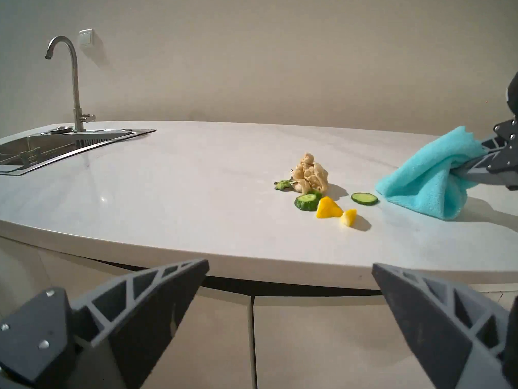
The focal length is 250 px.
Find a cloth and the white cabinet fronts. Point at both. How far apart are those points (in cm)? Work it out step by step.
Cloth: at (424, 179), depth ≈ 25.7 cm
White cabinet fronts: at (319, 349), depth ≈ 17.8 cm
Offset across the image ≈ 18.0 cm
Depth offset = 25.7 - 17.8 = 7.9 cm
Distance = √(offset across the image² + depth offset²) = √(18.0² + 7.9²) = 19.7 cm
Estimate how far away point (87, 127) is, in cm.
82.6
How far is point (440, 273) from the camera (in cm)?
16.8
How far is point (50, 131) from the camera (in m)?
0.68
